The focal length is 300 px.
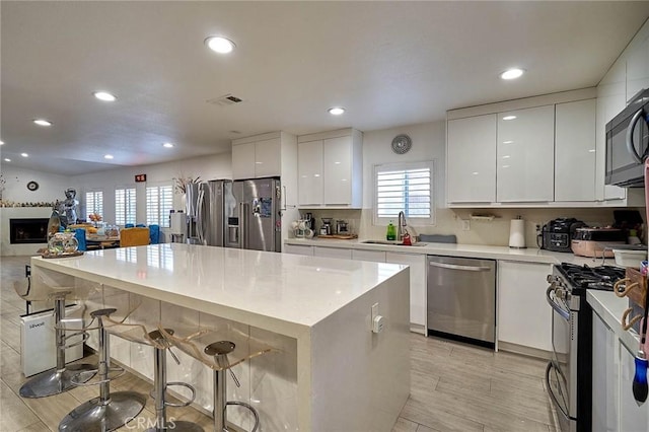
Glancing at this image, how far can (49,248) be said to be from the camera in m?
2.28

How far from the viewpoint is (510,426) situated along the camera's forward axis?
182cm

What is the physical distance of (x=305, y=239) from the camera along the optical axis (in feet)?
13.3

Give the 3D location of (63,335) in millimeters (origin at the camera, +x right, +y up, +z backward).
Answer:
(-2010, -917, -2293)

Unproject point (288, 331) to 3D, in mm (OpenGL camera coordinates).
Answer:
(-120, -384, -993)

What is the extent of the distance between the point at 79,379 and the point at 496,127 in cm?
420

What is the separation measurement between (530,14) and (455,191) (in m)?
1.79

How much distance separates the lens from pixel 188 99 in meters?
2.90

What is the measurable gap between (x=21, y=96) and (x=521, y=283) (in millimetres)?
4920

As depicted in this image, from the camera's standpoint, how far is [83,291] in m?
2.42

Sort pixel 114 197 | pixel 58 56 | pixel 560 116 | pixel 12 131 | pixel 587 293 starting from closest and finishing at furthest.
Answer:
pixel 587 293, pixel 58 56, pixel 560 116, pixel 12 131, pixel 114 197

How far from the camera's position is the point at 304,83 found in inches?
99.9

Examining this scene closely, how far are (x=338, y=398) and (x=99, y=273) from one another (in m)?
1.52

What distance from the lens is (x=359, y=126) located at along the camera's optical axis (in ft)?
12.5

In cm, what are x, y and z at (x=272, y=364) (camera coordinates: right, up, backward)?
(-27, -76, -152)

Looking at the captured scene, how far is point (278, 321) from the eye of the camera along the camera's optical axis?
101 centimetres

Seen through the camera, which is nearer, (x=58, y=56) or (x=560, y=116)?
(x=58, y=56)

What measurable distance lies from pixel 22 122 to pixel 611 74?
600 cm

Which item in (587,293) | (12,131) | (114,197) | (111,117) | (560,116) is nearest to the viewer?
(587,293)

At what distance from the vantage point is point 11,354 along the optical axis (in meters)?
2.65

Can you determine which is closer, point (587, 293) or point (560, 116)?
point (587, 293)

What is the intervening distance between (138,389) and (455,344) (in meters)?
2.77

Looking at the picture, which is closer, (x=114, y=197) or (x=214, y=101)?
(x=214, y=101)
